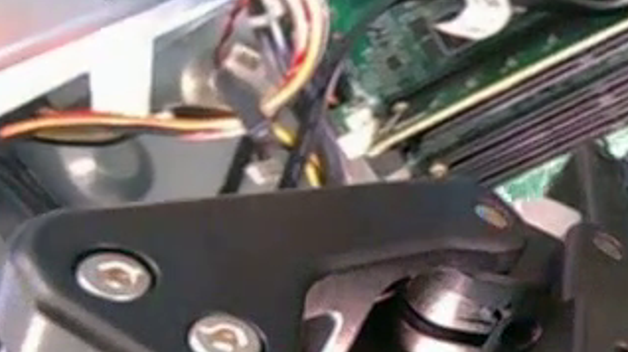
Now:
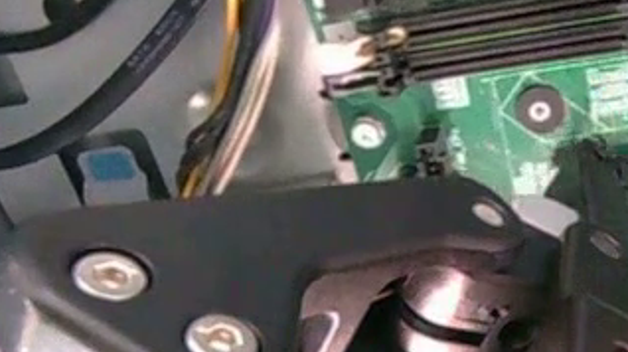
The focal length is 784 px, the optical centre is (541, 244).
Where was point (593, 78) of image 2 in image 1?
hidden
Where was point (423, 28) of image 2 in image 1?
[458, 159]
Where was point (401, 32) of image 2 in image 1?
[443, 167]
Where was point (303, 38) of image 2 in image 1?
hidden
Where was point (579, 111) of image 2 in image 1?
hidden
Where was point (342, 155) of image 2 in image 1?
hidden
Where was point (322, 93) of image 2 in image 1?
hidden
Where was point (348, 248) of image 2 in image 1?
on the gripper
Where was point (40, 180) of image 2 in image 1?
hidden
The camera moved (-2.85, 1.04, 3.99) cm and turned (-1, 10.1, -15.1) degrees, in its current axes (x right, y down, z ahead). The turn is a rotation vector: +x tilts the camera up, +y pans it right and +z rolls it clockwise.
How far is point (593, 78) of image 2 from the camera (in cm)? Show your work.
Same point in image 1: hidden, so can't triangulate
Depth ≈ 19.0 cm
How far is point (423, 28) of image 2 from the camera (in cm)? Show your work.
Same point in image 1: (458, 159)
Lens distortion: small
Corrected for the turn = (458, 159) rotated by (1, -10.1, 15.1) degrees = (344, 104)
Parallax in x = 344 - 423 = -79 px
Pixels from centre = 344 - 541 = -197 px
Depth = (focal length · move right - pixels from centre · move ahead) / parallax = (784 · (-2.85) - (-197) · 3.99) / (-79) = (-2234.4 - (-786.03)) / (-79) = -1448.37 / (-79) = 18.3 cm
